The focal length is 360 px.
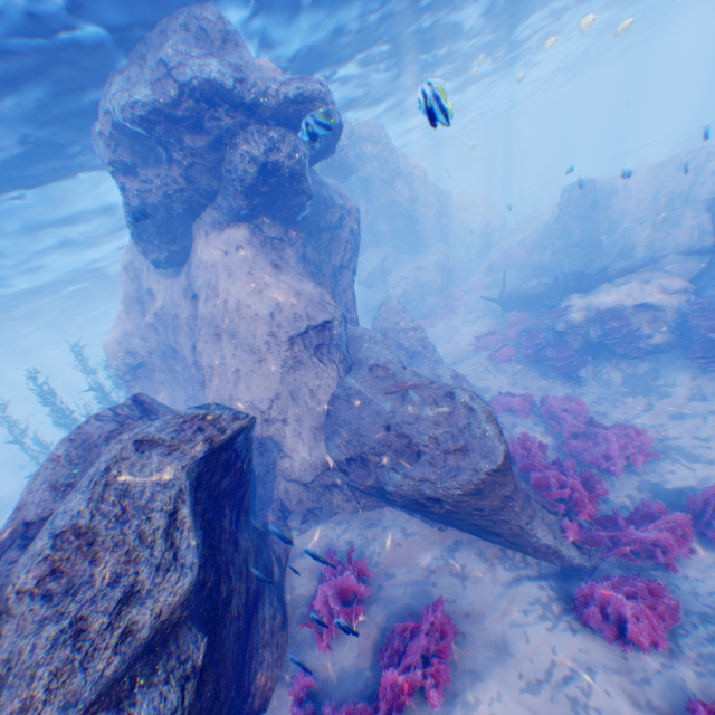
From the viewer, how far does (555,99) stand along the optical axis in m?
60.5

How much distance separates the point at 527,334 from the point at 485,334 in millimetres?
3214

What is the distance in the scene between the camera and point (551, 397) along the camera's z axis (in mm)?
11828

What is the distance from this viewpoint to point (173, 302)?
11.8 m

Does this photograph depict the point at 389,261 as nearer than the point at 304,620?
No

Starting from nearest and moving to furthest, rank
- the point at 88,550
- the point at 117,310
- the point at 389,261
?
the point at 88,550 < the point at 389,261 < the point at 117,310

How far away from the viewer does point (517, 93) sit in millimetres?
38406

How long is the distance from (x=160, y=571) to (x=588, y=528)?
6.93 m

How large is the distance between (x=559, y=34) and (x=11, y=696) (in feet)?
124

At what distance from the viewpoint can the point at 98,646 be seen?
3.19 meters

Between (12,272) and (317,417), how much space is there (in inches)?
791

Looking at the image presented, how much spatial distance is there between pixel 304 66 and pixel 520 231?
19646 mm

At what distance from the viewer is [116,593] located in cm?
345

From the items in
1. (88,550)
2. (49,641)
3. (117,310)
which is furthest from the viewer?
(117,310)

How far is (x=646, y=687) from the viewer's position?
168 inches

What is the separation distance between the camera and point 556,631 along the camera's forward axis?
506cm

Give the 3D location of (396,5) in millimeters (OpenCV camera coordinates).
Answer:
(1332, -12186, 12359)

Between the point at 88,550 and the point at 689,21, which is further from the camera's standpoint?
the point at 689,21

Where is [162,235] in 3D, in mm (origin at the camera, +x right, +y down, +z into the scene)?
(-5790, -3633, 10617)

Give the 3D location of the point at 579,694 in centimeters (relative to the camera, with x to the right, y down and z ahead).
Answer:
(265, 403, 427)

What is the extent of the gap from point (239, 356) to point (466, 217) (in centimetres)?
3009

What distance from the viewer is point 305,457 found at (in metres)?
8.37

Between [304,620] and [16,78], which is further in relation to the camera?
[16,78]
